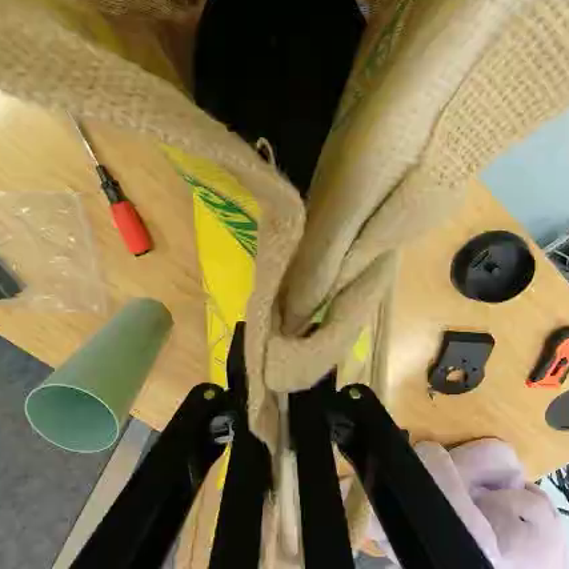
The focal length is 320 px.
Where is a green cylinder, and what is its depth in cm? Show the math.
Location: (116, 364)
Endpoints: (80, 348), (132, 403)
Apparent size = √((132 - 80)² + (403 - 348)²) = 76 px
True size ≈ 7.8 cm
Depth = focal length × true size / apparent size = 320 × 7.8 / 76 = 32.8 cm
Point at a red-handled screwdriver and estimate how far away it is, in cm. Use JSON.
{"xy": [129, 220], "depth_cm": 38.0}
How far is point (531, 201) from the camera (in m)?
1.042
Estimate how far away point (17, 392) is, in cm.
47.4
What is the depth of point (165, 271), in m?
0.425
